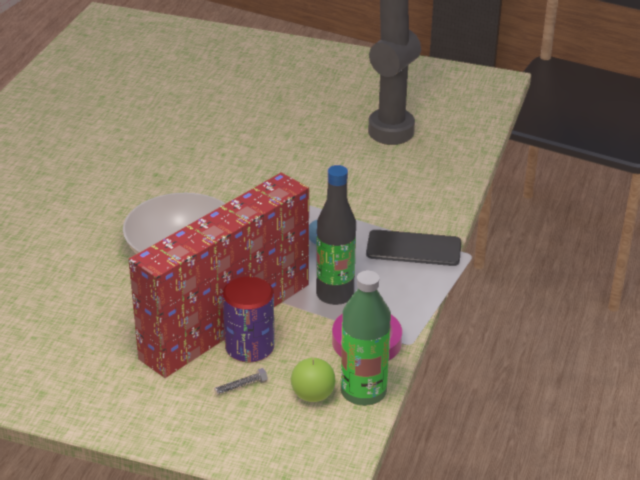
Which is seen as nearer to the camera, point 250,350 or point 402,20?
point 250,350

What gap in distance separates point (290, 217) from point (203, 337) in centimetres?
22.0

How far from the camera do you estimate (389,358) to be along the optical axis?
6.343ft

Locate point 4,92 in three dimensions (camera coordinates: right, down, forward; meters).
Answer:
(-0.612, -0.286, 2.546)

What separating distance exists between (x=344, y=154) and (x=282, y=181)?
0.43m

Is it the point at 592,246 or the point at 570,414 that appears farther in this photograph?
the point at 592,246

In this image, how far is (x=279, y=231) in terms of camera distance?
1.95m

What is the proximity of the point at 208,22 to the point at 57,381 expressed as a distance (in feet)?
3.68

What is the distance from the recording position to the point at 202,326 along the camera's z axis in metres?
1.91

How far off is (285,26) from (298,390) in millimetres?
3009

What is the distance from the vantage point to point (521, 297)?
3.48 m

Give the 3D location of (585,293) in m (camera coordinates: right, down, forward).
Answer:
(0.707, 0.142, 3.492)

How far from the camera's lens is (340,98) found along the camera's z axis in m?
2.54

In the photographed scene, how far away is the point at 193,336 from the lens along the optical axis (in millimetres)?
1907

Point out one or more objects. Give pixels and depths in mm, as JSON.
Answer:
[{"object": "bottle", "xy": [365, 343], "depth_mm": 1791}, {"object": "can", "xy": [248, 319], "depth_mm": 1877}]

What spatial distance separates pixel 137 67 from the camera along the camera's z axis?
2629 millimetres

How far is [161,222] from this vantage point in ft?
7.12

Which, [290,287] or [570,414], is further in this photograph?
[570,414]
